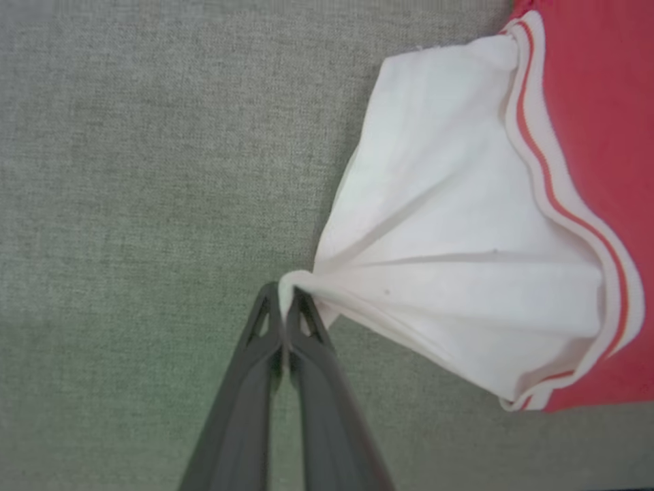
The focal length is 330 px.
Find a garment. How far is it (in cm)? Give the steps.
Pixel: (523, 251)
Edges: (504, 29), (504, 404)
Size in the image = 404 - 29 = 375 px
Actual size ≈ 14.2 cm
Depth = focal length · actual size / size in the image = 330 · 14.2 / 375 = 12.5 cm
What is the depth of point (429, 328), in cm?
11.8
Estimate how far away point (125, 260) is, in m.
0.118
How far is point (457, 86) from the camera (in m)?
0.116
